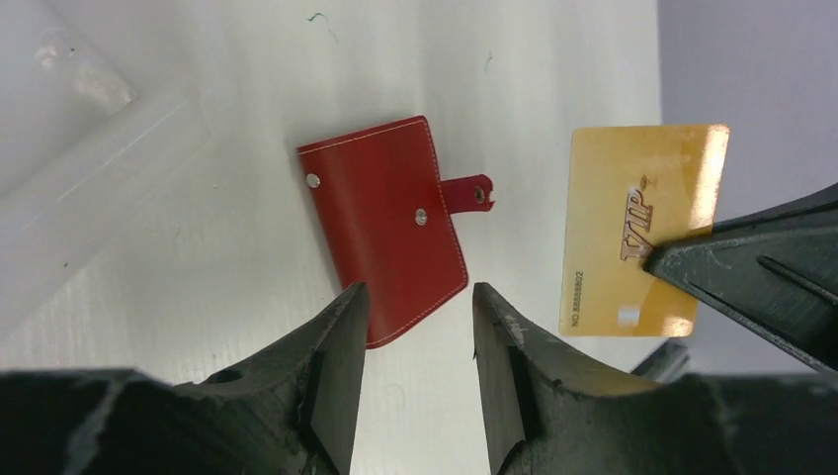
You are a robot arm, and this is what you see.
(1) Suppose the wallet slid a tiny bit right within the picture. Would its on-screen distance from the gold card near x=644, y=168 grow?
Solution: no
(2) In the camera image, the wallet is absent from which side of the gold card near x=644, y=168: left or right?
Solution: right
